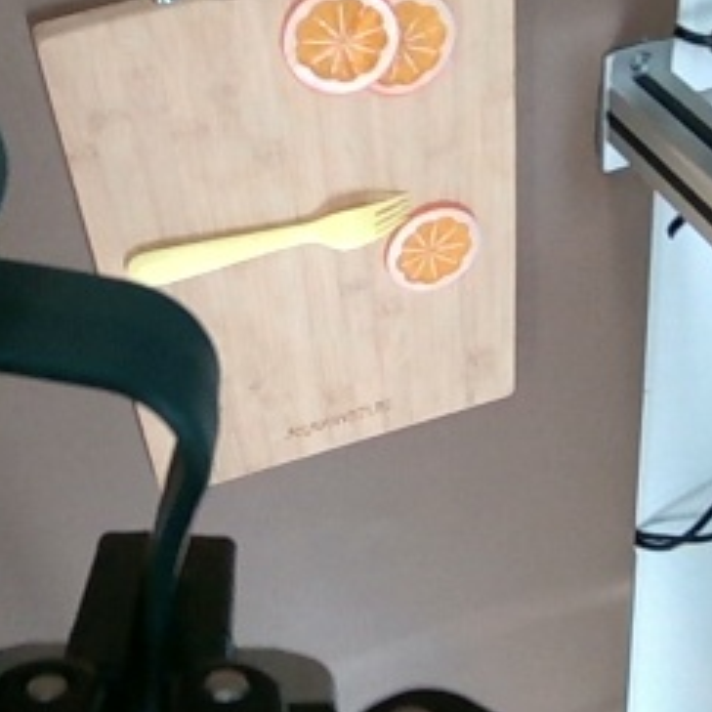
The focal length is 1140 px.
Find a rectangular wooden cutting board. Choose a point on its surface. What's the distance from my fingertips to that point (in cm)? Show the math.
Where the fingertips would meet: pixel (163, 644), depth ≈ 16.4 cm
Rectangular wooden cutting board: pixel (188, 127), depth ≈ 57.0 cm
Ahead = object depth − fingertip depth = 57.0 − 16.4 = 40.6 cm
Right of the fingertips ≈ -1.2 cm
Down from the fingertips ≈ -10.6 cm
Distance = √(ahead² + right² + down²) = √(40.6² + (-1.2)² + (-10.6)²) = 42.0 cm
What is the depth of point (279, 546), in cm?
79.4
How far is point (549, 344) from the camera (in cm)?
74.9
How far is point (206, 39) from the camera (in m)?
0.545
